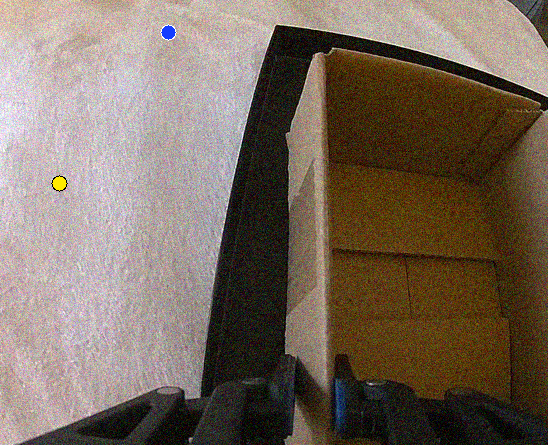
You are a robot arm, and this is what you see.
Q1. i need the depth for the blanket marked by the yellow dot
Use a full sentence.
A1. The camera sees the blanket marked by the yellow dot at a depth of 25.3 cm.

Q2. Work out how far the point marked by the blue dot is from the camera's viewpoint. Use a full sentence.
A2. The camera sees the point marked by the blue dot at a depth of 34.1 cm.

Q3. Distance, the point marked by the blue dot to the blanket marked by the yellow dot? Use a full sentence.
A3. distance from the point marked by the blue dot to the blanket marked by the yellow dot is roughly 18.7 cm

